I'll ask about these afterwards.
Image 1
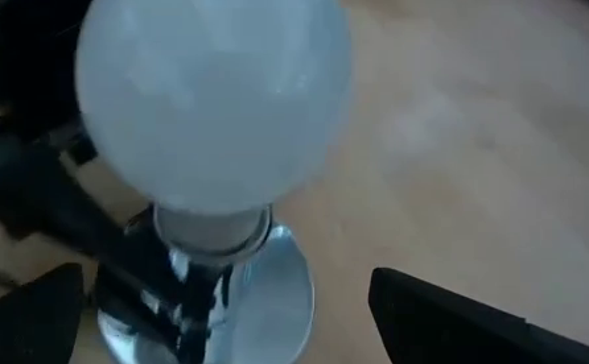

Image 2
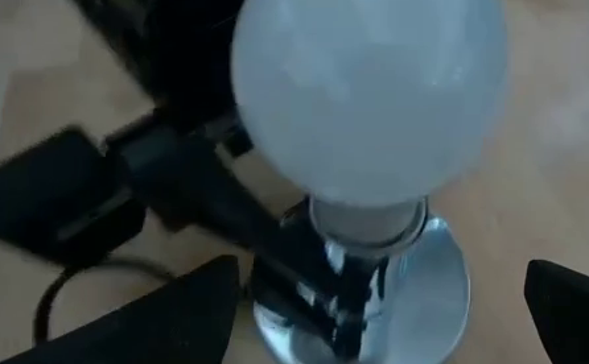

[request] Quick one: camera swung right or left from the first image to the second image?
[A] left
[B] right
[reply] A
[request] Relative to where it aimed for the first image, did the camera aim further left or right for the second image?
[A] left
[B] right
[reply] A
